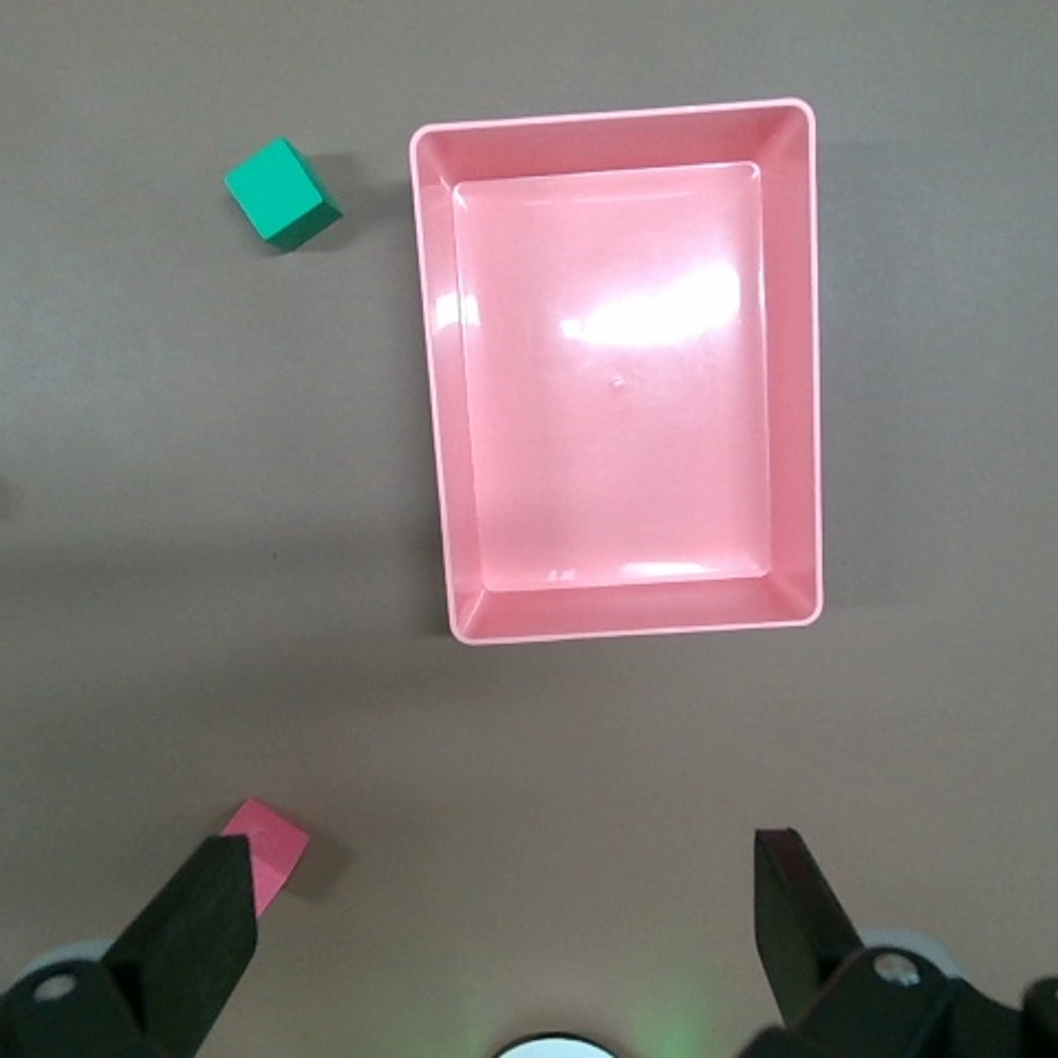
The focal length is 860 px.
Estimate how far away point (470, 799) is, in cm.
68.2
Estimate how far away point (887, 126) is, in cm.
58.5
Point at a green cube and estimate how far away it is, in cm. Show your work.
Pixel: (274, 186)
Edges: (250, 218), (314, 174)
Apparent span = sqrt((314 - 250)^2 + (218 - 174)^2) = 78 px
Physical span ≈ 5.1 cm
Distance = focal length * physical span / apparent span = 860 * 5.1 / 78 = 56.2 cm
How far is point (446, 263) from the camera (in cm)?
58.3
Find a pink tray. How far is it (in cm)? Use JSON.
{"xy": [616, 263], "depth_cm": 60.5}
